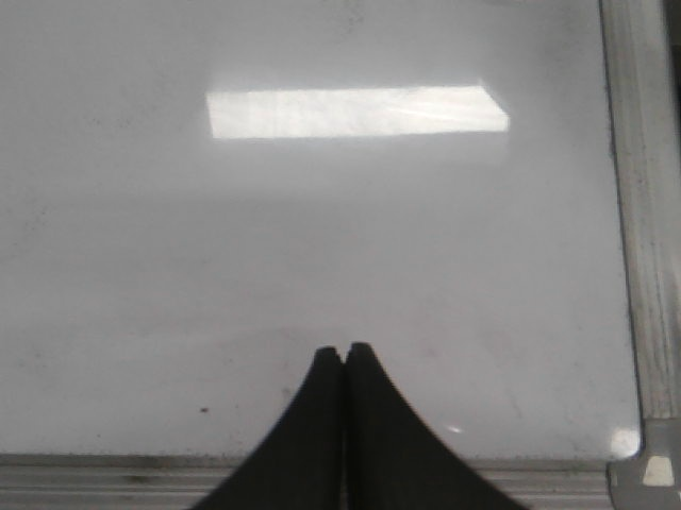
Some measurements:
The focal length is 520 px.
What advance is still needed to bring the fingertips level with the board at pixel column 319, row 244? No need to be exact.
Approx. 5 centimetres.

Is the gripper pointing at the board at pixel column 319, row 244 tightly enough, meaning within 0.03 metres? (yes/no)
yes

